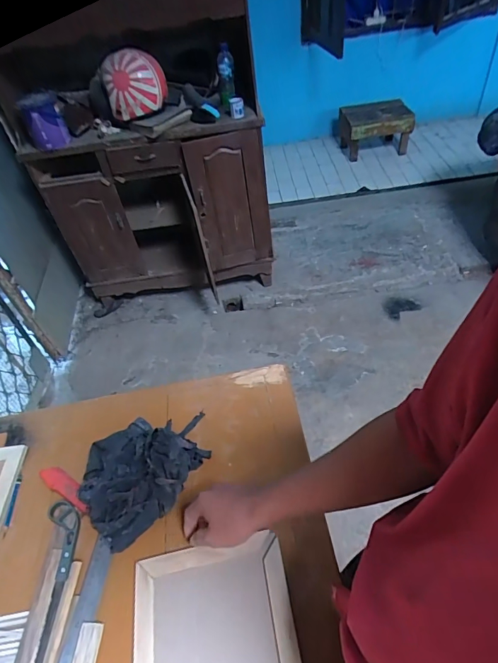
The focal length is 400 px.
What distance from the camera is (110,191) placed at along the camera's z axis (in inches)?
66.41

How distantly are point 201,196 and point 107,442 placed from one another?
1.253 metres

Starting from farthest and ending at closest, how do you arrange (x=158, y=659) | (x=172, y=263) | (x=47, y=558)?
1. (x=172, y=263)
2. (x=47, y=558)
3. (x=158, y=659)

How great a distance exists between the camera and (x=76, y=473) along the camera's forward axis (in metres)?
0.704

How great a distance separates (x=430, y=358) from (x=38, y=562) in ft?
5.340

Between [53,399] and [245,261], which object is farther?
[245,261]

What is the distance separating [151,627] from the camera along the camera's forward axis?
21.12 inches

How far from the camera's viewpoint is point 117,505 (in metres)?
0.610

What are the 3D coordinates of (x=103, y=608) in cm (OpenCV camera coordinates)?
(-20.0, 38.1, 55.5)

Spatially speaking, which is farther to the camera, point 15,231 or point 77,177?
point 15,231

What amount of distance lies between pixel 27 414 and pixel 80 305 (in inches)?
59.03

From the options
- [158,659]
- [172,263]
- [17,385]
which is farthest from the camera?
[172,263]

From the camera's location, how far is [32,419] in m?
0.799

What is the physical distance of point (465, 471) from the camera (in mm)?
284

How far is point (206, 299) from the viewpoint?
2.210 metres

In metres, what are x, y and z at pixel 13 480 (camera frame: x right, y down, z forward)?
(-0.407, 0.258, 0.697)

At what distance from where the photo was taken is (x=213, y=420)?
0.752m

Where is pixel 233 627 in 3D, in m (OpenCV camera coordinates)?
(-0.020, 0.395, 0.539)

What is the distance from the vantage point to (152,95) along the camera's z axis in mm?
1467

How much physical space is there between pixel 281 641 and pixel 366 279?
74.58 inches

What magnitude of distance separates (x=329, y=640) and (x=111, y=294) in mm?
1908

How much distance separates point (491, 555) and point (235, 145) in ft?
5.271

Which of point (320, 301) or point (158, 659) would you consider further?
point (320, 301)
